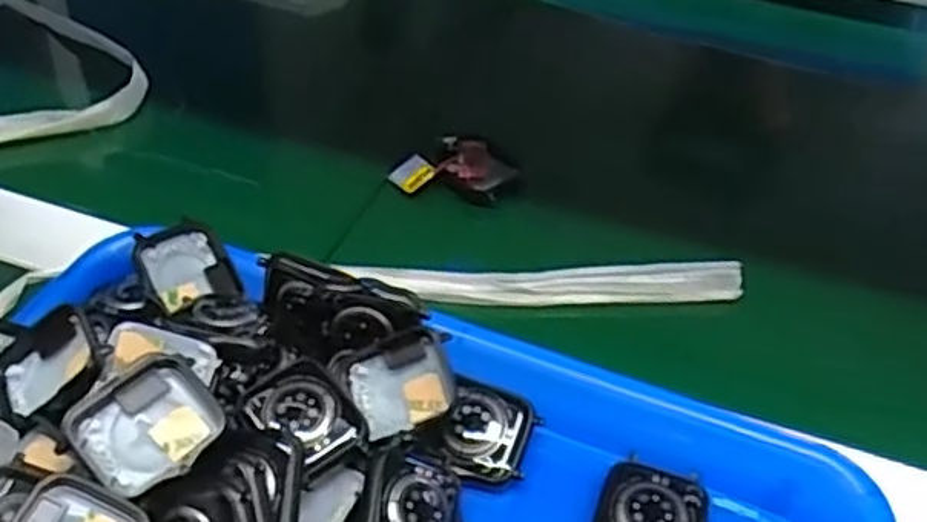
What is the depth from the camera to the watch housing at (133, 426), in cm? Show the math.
Edge pixels: (87, 467), (207, 386)
True size across the view ~ 4.7 cm
Apparent size = sqrt((207 - 87)**2 + (467 - 386)**2) = 145 px
Focal length ~ 900 px
Distance = focal length * true size / apparent size = 900 * 4.7 / 145 = 29.2 cm
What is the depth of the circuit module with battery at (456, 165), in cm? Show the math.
Edge pixels: (400, 162), (515, 178)
True size across the view ~ 6.0 cm
Apparent size = sqrt((515 - 400)**2 + (178 - 162)**2) = 116 px
Distance = focal length * true size / apparent size = 900 * 6.0 / 116 = 46.6 cm
